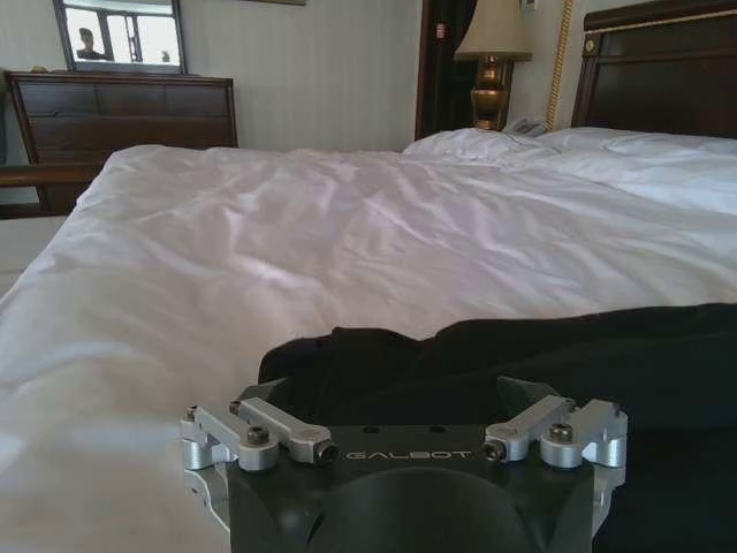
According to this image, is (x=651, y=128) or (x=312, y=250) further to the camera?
(x=651, y=128)

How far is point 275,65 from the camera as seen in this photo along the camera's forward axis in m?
3.325

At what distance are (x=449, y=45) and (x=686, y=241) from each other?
342.3 cm

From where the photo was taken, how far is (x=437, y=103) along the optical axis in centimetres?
373.7

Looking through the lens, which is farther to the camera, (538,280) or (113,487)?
(538,280)

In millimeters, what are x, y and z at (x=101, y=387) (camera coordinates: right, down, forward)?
(-151, 59, 253)

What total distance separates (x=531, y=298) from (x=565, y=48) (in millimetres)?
2449

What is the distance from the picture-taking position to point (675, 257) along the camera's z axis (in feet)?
2.042

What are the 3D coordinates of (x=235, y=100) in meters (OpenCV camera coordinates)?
(-0.989, -1.328, 3.306)

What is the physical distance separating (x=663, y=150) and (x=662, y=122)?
1.051 m

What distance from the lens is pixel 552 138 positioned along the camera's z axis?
6.480ft

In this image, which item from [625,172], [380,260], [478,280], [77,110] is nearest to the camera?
[478,280]

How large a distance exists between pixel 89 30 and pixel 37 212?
1.203 m

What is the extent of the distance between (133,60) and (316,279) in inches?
126.68

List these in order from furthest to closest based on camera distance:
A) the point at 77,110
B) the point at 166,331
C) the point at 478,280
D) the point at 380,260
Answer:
1. the point at 77,110
2. the point at 380,260
3. the point at 478,280
4. the point at 166,331

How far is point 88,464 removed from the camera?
0.670ft

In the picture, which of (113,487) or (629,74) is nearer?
(113,487)

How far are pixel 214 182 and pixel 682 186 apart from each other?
97.0 centimetres

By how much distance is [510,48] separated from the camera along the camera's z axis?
243.1 cm

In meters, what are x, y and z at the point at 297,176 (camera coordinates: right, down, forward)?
(-0.171, -0.247, 1.063)

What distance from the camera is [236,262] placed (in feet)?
1.767

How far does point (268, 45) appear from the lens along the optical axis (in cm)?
326.0

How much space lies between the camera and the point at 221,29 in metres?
3.105
